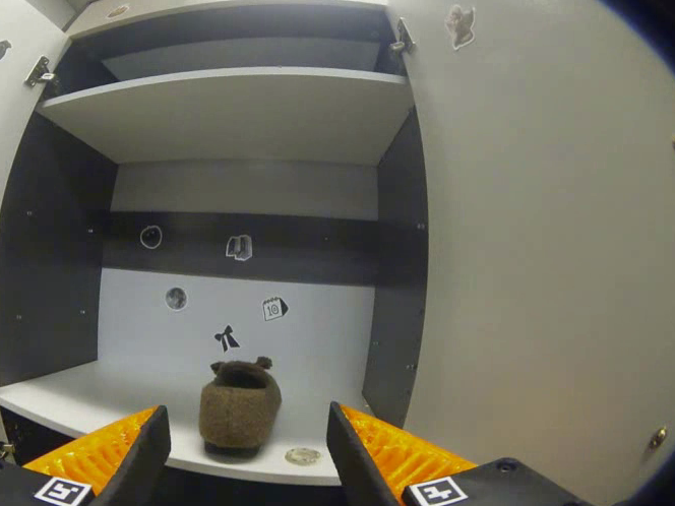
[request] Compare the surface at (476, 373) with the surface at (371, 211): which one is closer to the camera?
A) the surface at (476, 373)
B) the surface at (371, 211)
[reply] A
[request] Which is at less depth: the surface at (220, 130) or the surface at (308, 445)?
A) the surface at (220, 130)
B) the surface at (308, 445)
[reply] B
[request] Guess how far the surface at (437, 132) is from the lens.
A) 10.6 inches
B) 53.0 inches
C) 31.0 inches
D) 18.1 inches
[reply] A
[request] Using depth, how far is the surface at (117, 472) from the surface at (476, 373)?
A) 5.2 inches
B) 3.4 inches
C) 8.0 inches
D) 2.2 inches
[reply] C
